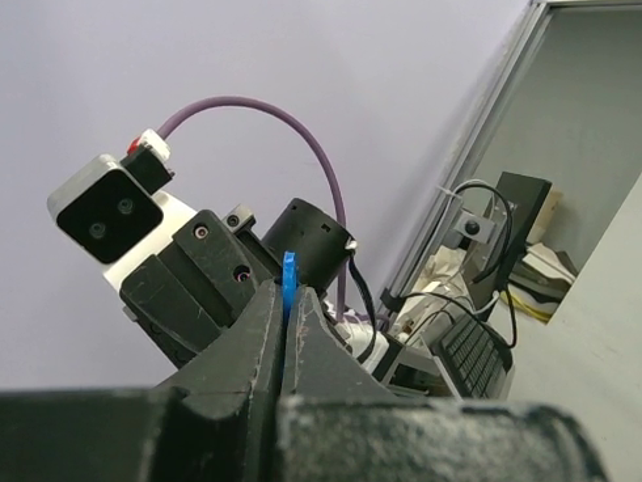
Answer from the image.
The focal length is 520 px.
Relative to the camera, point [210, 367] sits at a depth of 86 mm.
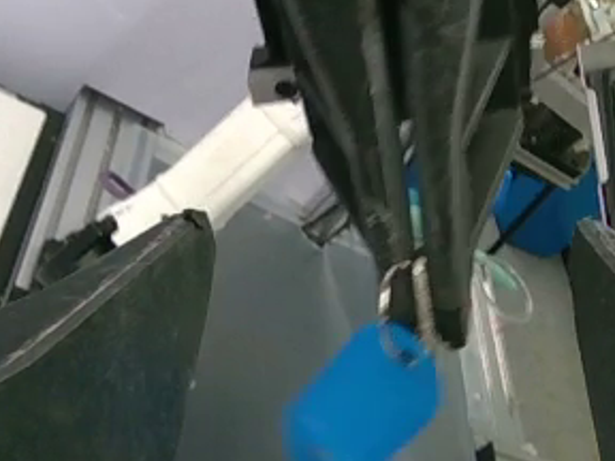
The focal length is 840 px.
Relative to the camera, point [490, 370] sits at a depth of 1015 mm.
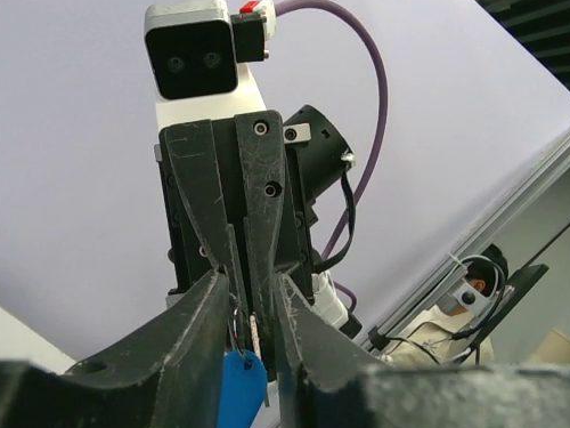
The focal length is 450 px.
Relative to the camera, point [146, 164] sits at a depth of 777 mm.
